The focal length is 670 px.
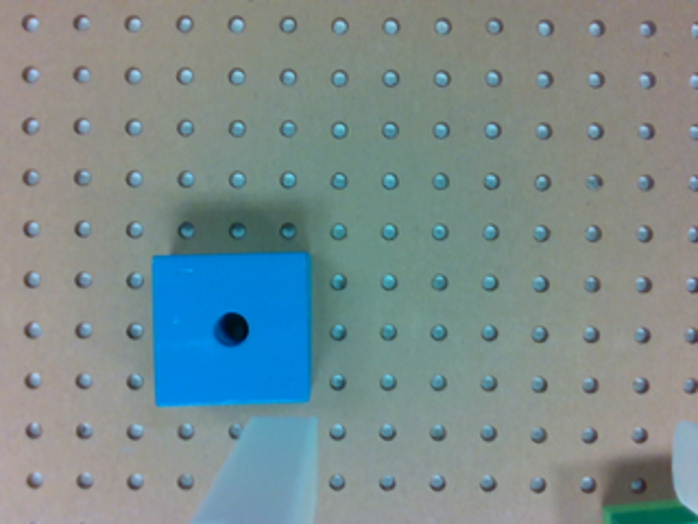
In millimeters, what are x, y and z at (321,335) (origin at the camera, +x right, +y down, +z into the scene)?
(-14, 37, 336)

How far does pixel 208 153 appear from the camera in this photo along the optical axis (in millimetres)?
333

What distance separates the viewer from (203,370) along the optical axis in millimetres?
302

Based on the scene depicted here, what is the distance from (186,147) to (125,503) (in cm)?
18.0

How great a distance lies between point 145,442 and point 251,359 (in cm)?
8.2

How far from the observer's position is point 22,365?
0.335 metres

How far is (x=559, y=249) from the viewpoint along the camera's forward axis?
338 mm

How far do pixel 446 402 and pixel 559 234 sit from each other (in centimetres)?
10.2

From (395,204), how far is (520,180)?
6.3 centimetres

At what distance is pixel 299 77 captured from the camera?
333mm

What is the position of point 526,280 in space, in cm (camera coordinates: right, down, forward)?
(8.9, 1.0, 33.8)

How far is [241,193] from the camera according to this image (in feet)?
1.095

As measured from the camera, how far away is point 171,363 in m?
0.302

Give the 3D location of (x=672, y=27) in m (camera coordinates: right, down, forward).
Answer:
(0.159, -0.115, 0.333)

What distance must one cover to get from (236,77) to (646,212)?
8.49 inches

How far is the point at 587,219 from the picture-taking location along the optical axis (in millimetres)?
338

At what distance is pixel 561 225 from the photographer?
338mm

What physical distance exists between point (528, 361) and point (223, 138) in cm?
18.9
